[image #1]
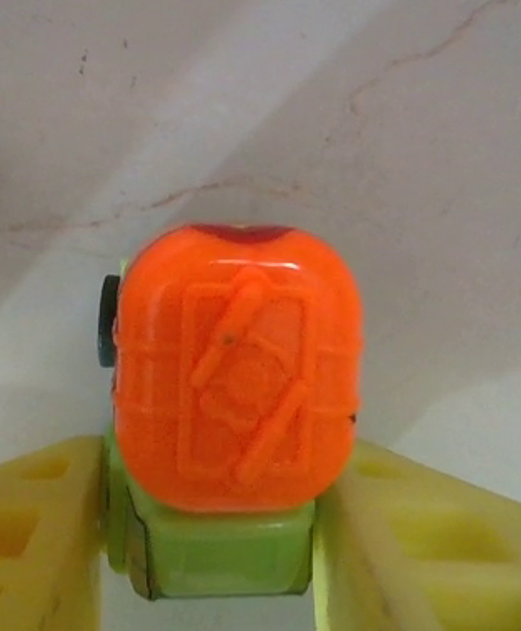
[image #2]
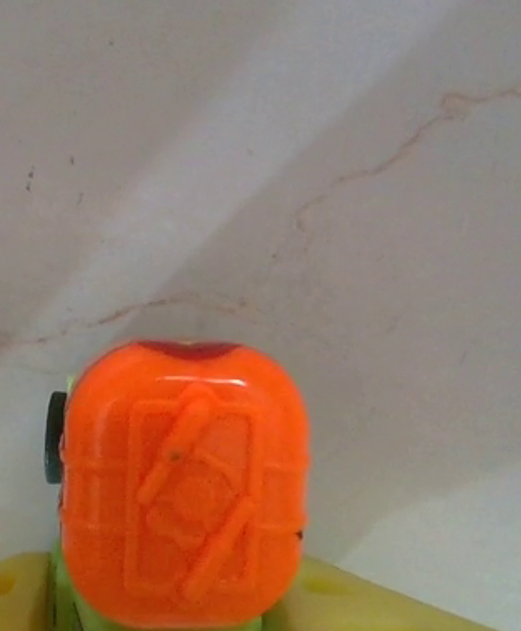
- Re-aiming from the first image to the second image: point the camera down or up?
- Up.
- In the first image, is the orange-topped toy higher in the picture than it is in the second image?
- Yes.
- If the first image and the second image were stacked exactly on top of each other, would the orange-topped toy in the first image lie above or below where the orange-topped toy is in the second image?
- Above.
